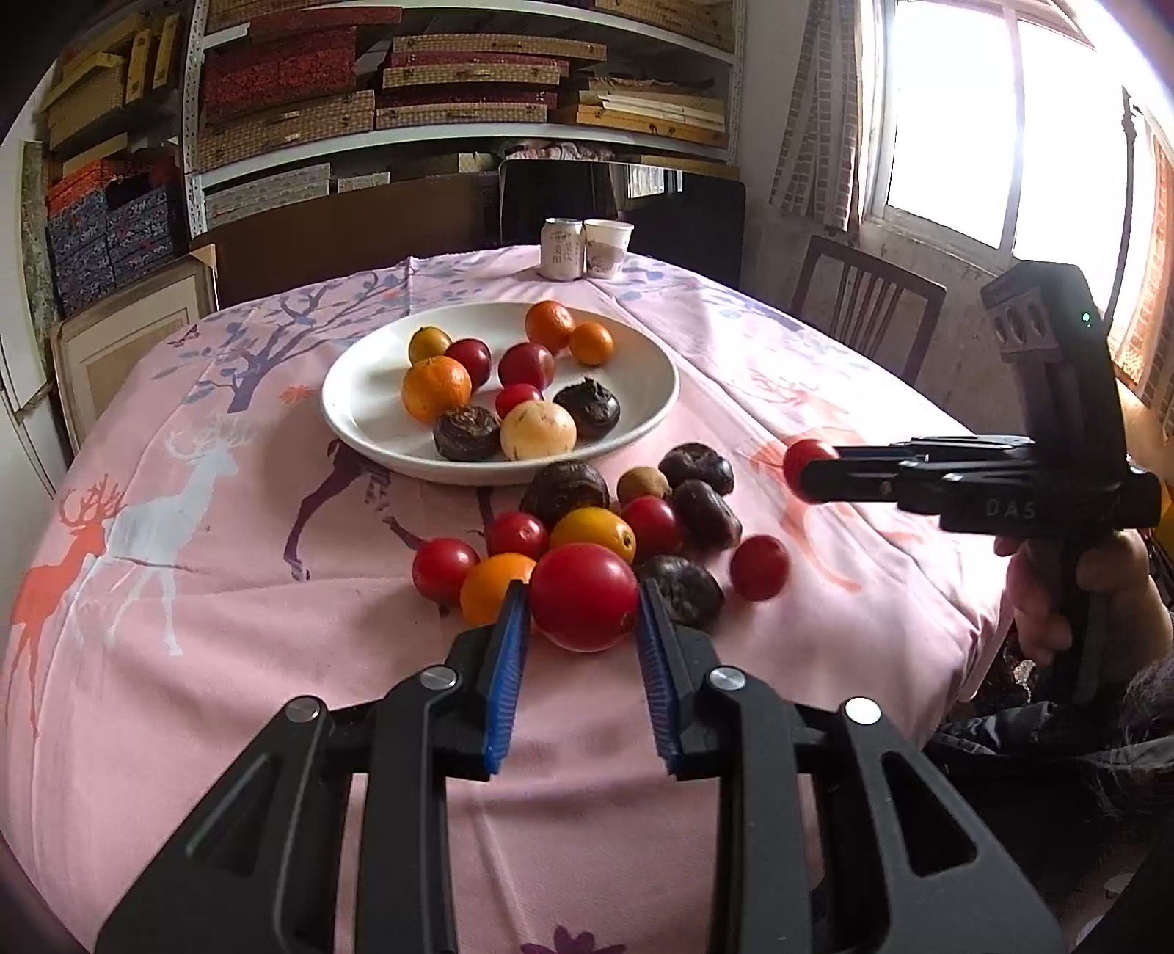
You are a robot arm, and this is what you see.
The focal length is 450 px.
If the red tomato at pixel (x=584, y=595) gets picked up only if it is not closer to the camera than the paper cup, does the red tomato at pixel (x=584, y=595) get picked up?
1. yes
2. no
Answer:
2. no
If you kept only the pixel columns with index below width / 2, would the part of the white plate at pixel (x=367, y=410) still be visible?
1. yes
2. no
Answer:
1. yes
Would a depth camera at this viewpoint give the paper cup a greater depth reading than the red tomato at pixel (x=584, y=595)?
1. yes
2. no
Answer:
1. yes
